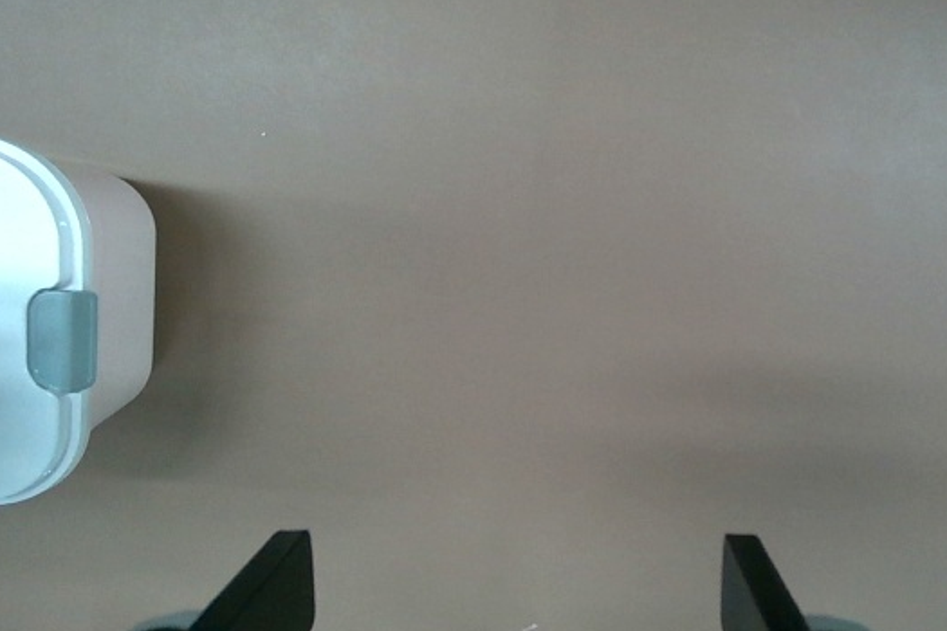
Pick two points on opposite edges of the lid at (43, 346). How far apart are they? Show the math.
Physical size ≈ 20.8 cm
Edges: (43, 161), (43, 489)
Size in pixels = 489 - 161 = 328 px
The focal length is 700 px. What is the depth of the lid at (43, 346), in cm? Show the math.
Depth = focal length * physical size / size in pixels = 700 * 20.8 / 328 = 44.4 cm
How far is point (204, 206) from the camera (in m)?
0.57
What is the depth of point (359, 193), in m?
0.57
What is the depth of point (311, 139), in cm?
56.3
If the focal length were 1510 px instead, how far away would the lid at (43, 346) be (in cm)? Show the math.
Depth = focal length * physical size / size in pixels = 1510 * 20.8 / 328 = 95.8 cm
